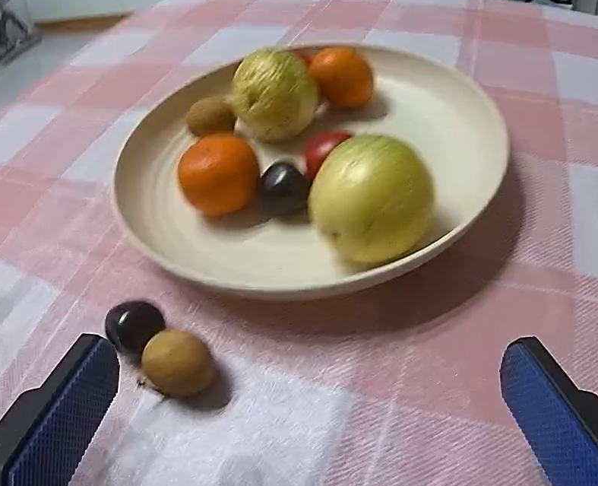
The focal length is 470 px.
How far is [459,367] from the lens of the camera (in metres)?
0.155

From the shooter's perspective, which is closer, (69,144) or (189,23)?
(69,144)

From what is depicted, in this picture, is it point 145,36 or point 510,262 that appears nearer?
point 510,262

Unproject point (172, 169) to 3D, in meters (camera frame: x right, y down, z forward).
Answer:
(-0.070, -0.040, 0.250)

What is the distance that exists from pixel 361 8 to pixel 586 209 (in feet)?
0.961

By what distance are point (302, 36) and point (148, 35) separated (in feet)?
0.577

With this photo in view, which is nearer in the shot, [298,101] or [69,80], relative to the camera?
[298,101]

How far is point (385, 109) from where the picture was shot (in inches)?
10.09

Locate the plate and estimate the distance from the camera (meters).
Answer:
[471, 175], 0.203 meters

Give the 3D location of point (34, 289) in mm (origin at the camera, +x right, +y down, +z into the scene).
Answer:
(-135, 25, 211)

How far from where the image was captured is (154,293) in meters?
0.200

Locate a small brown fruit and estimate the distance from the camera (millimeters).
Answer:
[178, 363], 150 millimeters

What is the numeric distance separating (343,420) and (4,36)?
2469mm

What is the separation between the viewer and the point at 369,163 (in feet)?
0.530

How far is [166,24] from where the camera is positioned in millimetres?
438

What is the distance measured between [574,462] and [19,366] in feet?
0.688

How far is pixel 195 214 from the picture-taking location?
0.736 ft

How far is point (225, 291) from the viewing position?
0.165m

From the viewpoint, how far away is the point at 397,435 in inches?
5.63

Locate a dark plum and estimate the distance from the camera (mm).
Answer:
(134, 323), 164 mm
